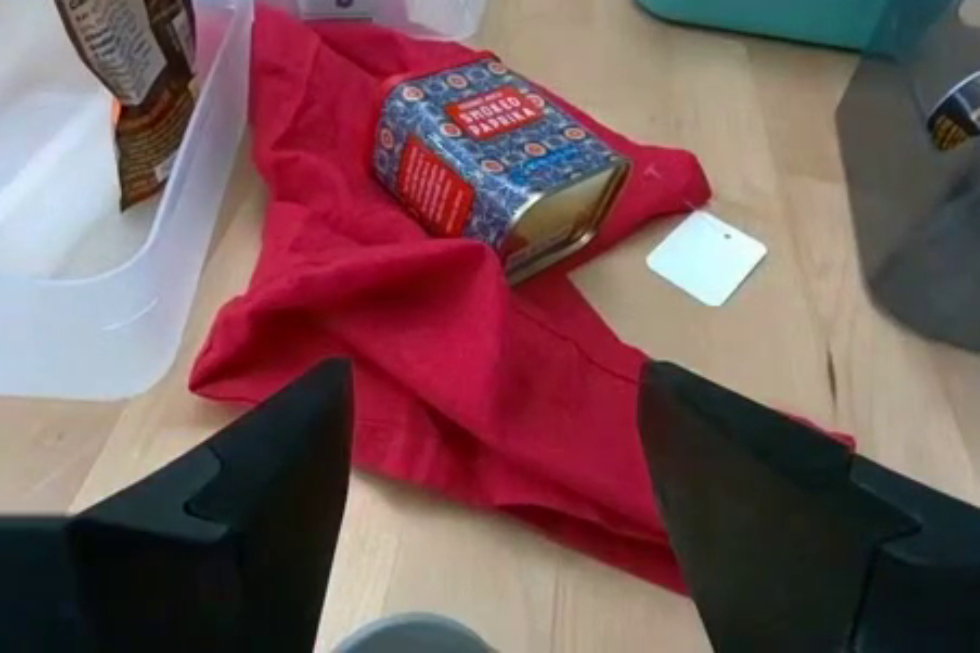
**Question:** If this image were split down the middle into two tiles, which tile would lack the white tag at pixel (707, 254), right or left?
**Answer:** Left

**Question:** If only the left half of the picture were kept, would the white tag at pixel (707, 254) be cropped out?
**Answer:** Yes

